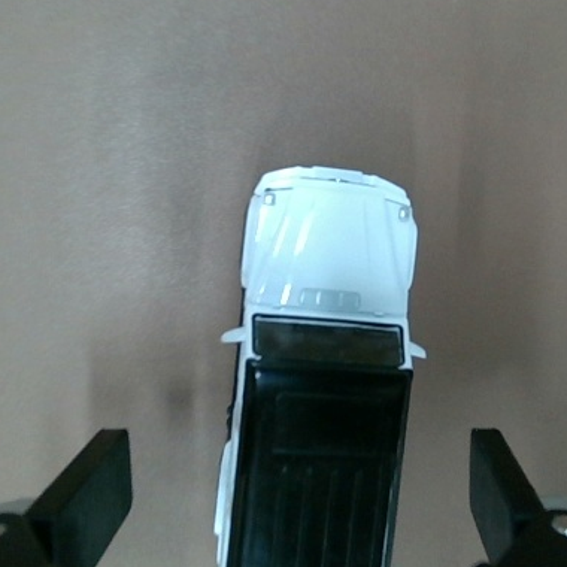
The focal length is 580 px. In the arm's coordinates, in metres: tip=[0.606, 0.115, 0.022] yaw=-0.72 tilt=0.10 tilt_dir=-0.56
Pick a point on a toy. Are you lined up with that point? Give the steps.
Toy: pixel (326, 366)
Spot straight below the gripper: (301, 441)
Error right in the picture ≈ 0.007 m
Error up in the picture ≈ 0.029 m
Picture right, in the arm's axes = (cos(yaw), sin(yaw)) = (cos(-0.72), sin(-0.72)) = (0.752, -0.659)
Picture up, in the arm's axes = (-sin(yaw), cos(yaw)) = (0.659, 0.752)
Move = error right * picture right + error up * picture up = 0.007 * (0.752, -0.659) + 0.029 * (0.659, 0.752) = (0.024, 0.017) m
Goal = tip + move = (0.606, 0.115) + (0.024, 0.017) = (0.630, 0.132) m
Distance to move = sqrt(0.024^2 + 0.017^2) = 0.029 m
Lined up (within 0.02 m)? 0.029 >= 0.02, so no
